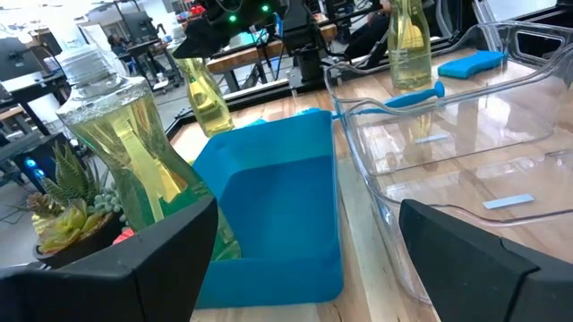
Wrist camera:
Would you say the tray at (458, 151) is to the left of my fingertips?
no
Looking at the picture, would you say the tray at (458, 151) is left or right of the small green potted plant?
right
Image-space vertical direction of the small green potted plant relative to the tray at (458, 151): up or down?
down
